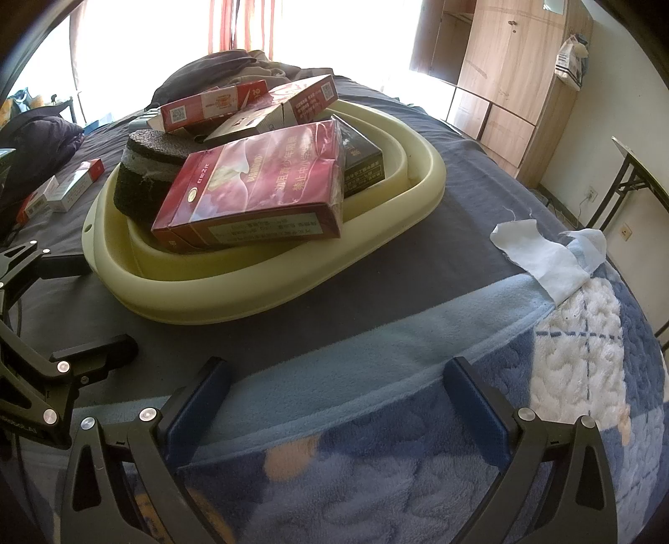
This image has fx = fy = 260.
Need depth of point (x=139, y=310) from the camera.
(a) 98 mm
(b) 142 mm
(a) 98 mm

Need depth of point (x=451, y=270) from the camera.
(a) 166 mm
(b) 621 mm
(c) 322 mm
(a) 166 mm

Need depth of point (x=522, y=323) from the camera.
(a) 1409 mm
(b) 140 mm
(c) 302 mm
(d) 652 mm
(b) 140 mm

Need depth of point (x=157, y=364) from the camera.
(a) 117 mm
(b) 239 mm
(a) 117 mm

